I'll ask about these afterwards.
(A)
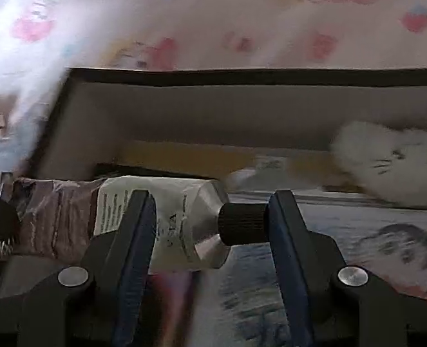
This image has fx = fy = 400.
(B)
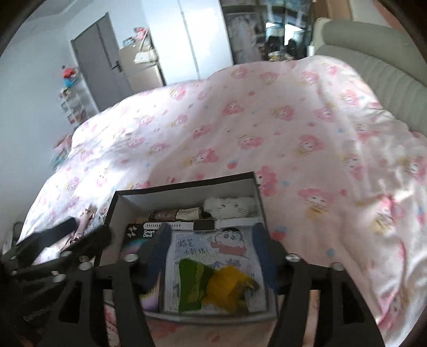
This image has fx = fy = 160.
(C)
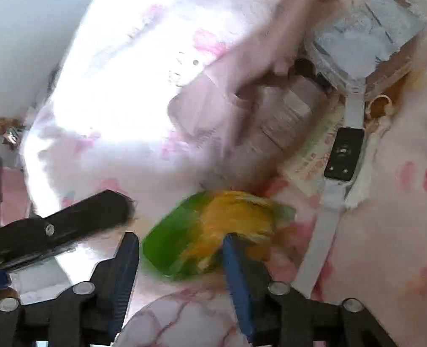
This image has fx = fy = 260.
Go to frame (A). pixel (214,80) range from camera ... 241 mm
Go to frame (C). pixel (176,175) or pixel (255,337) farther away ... Pixel (176,175)
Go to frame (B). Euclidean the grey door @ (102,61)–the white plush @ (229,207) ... 2921 mm
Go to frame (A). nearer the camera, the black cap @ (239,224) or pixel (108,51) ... The black cap @ (239,224)
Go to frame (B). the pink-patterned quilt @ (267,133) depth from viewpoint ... 506 mm
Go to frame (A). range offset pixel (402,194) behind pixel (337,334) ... 145 mm
